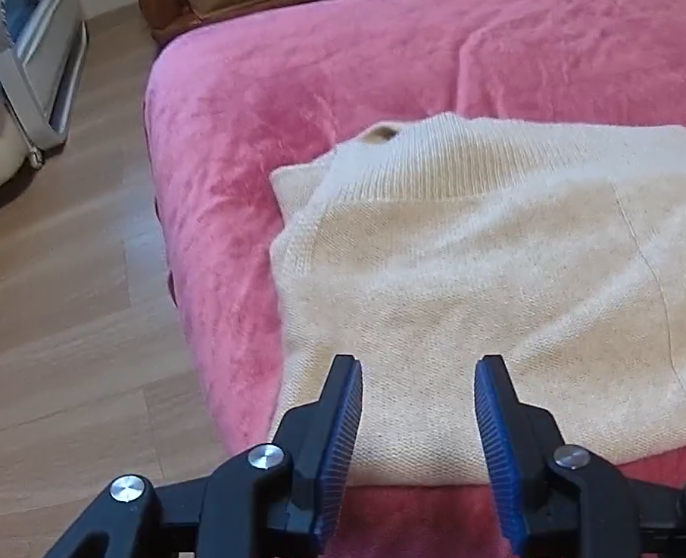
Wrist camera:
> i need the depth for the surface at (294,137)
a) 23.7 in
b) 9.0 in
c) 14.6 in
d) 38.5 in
c) 14.6 in
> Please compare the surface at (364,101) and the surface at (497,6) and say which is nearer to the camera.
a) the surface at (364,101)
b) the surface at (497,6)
a) the surface at (364,101)
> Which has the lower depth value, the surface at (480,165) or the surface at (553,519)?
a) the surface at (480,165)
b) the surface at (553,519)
b) the surface at (553,519)
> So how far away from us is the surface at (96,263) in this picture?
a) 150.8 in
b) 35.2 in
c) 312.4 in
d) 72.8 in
b) 35.2 in
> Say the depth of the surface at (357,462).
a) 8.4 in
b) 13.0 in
a) 8.4 in
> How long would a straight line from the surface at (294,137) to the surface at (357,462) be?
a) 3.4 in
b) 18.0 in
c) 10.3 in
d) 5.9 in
c) 10.3 in
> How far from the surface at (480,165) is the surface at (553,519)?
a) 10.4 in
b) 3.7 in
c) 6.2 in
a) 10.4 in
